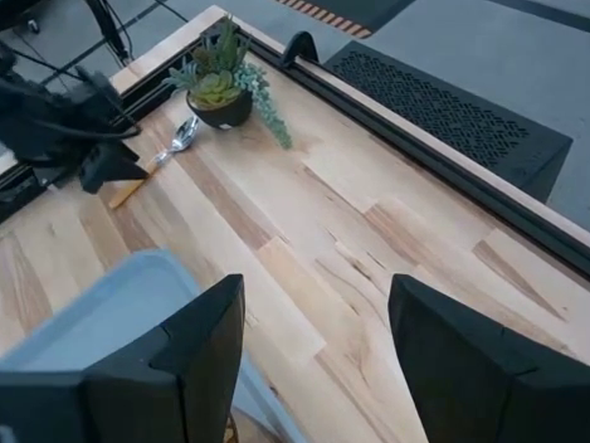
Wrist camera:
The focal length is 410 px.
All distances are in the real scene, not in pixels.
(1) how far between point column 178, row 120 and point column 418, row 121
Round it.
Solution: Somewhere around 20 inches.
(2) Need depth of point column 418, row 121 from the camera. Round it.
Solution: Depth: 36 inches.
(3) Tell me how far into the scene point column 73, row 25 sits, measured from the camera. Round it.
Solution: The depth is 105 inches.
